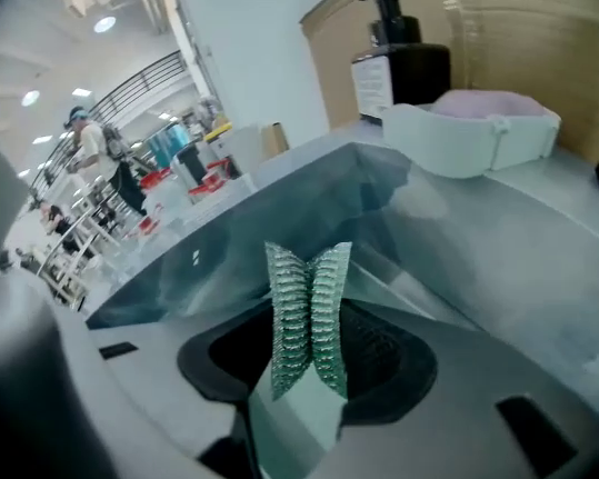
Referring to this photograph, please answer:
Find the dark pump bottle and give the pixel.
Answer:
(403, 61)

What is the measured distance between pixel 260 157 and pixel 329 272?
0.88 m

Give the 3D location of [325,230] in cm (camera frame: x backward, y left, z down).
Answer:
(-15.8, -2.4, -0.8)

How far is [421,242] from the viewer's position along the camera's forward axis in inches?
4.61

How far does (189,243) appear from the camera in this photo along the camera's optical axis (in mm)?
104

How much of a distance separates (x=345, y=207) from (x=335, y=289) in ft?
0.28

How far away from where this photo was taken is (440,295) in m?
0.13

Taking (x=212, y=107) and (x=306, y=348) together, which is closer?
(x=306, y=348)

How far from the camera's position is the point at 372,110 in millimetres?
117

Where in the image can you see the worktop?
[579, 275]

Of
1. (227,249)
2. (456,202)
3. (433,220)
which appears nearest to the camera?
(456,202)

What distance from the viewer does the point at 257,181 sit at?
0.395 ft

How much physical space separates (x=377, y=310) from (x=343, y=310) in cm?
1.9

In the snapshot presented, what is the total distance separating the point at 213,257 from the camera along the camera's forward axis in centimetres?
11.8

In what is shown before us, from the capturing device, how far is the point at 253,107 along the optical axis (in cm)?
70.2

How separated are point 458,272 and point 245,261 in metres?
0.17

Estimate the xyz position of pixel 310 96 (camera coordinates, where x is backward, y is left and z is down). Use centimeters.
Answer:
(-32.9, -2.3, -35.6)

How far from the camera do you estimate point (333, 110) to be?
295mm

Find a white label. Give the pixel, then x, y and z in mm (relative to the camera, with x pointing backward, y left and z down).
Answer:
(370, 88), at (-101, -60, -128)

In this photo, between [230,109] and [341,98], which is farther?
[230,109]
